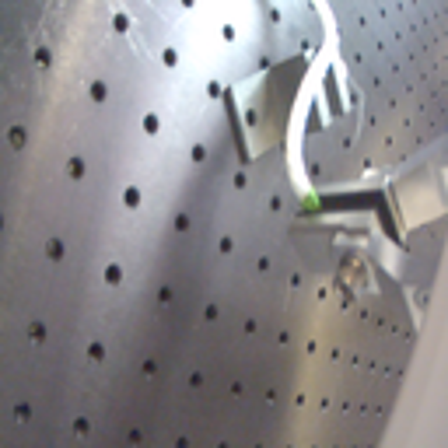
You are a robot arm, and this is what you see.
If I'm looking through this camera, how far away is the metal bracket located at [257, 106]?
18 cm.
